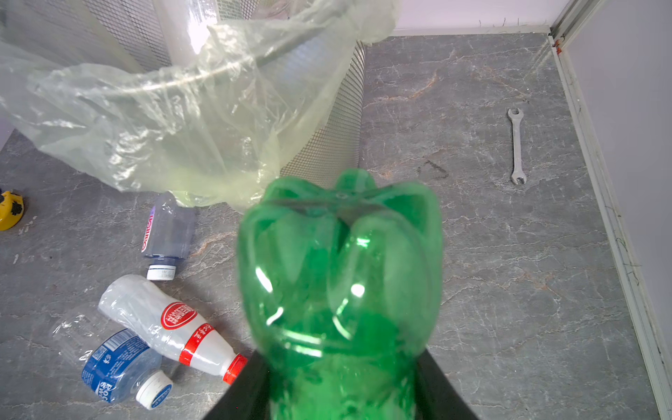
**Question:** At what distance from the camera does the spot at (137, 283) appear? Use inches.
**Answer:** Estimated at 12.5 in.

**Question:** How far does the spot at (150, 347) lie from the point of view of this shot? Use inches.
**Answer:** Roughly 11.9 in from the viewpoint.

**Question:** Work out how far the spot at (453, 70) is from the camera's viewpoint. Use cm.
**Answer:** About 45.4 cm.

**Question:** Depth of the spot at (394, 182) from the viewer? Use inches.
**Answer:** 15.2 in, roughly.

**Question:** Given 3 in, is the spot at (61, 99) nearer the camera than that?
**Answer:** no

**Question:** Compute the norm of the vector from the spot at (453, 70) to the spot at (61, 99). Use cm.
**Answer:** Approximately 52.7 cm.

